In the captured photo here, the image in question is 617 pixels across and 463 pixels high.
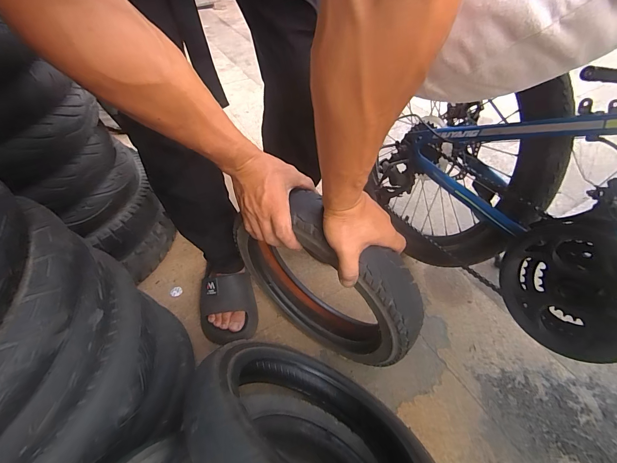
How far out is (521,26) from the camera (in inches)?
8.09

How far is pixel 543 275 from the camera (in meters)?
0.468

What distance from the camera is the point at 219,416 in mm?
304

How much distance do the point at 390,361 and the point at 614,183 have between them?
0.368 metres

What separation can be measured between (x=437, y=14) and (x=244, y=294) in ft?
1.954

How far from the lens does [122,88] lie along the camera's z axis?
26.0 cm

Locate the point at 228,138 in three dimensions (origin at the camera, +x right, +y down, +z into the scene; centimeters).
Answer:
(-9.1, -10.6, 36.1)

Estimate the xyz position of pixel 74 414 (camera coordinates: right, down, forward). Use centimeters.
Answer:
(-24.5, 19.1, 33.0)

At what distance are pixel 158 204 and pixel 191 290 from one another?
0.221m

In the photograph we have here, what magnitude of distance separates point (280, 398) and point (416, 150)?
0.506 meters

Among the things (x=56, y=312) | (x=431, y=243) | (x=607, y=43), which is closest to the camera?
(x=607, y=43)

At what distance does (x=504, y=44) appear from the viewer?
0.218m

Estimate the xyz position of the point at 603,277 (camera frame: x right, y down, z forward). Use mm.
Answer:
(372, 58, 398)

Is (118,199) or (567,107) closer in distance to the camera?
(567,107)

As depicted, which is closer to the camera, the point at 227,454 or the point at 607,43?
the point at 607,43

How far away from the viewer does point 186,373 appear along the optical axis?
0.560 metres

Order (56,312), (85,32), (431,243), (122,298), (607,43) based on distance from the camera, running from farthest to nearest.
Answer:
1. (431,243)
2. (122,298)
3. (56,312)
4. (85,32)
5. (607,43)

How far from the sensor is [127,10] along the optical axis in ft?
0.820

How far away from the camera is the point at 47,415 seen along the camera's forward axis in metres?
0.295

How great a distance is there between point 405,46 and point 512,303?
1.472ft

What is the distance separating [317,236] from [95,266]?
0.895 ft

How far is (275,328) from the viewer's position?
0.664 metres

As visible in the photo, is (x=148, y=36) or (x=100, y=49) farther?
(x=148, y=36)
